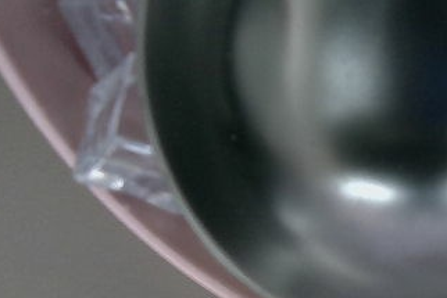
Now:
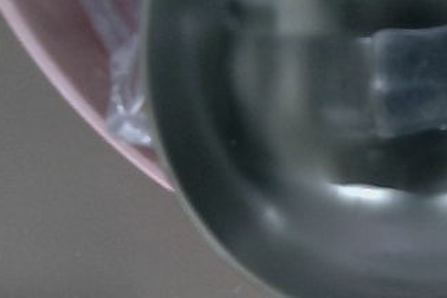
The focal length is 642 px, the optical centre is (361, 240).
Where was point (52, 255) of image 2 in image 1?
out of view
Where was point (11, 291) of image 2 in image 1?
out of view
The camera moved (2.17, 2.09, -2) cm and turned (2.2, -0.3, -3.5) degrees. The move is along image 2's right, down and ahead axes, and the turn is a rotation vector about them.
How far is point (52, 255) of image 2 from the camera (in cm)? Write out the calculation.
Match in image 1: out of view, so can't triangulate
Depth ≈ 24.5 cm
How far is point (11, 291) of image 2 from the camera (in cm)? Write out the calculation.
Match in image 1: out of view, so can't triangulate
Depth ≈ 25.0 cm
